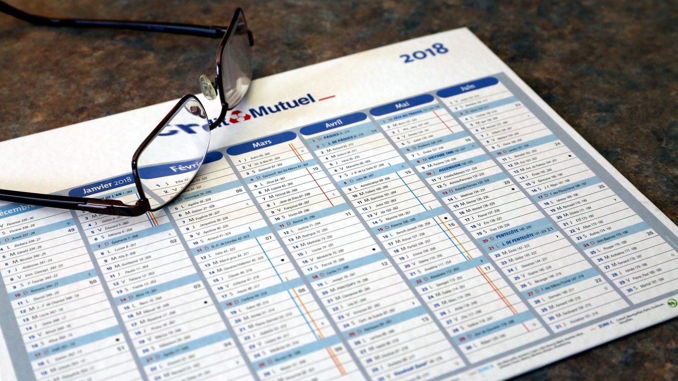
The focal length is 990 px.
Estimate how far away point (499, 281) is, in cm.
38.1
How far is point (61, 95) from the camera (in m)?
0.47
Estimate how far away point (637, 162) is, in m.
0.43
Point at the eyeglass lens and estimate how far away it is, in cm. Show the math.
Position in the image: (173, 154)
Edge pixels: (150, 205), (199, 104)
Size in the image = √((199 - 150)² + (205 - 104)²) = 112 px
True size ≈ 4.6 cm
Distance = focal length · true size / size in the image = 990 · 4.6 / 112 = 40.7 cm
